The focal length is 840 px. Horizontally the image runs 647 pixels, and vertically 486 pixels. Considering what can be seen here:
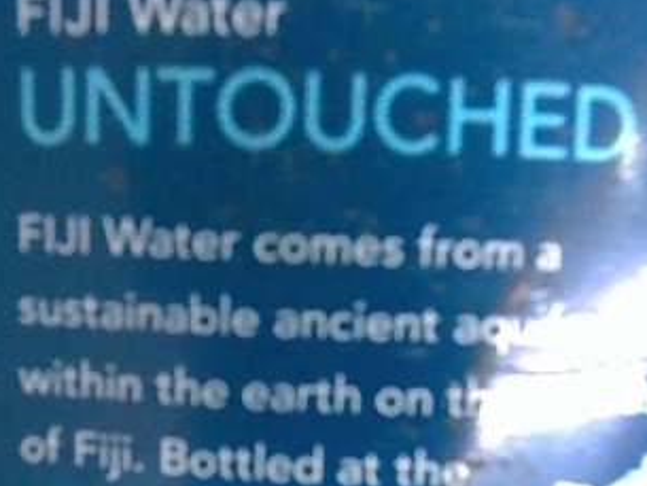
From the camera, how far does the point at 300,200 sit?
0.047 m

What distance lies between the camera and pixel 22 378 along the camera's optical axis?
0.049 metres

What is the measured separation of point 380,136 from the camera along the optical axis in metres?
0.047

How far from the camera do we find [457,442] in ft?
0.156

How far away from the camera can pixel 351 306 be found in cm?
4.7

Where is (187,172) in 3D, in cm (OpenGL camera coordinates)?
(-0.8, 0.4, -4.8)

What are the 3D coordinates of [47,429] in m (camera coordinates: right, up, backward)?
(-0.017, -0.011, -0.048)

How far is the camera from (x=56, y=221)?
0.049 metres

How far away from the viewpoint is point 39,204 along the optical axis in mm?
49

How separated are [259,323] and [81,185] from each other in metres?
0.013

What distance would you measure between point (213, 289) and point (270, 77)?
0.012 metres

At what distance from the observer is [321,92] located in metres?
0.047

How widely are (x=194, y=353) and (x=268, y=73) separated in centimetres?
1.6

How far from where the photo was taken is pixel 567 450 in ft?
0.159

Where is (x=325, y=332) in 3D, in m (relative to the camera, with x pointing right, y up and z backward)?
(0.000, -0.005, -0.047)

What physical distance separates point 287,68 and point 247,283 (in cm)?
1.2
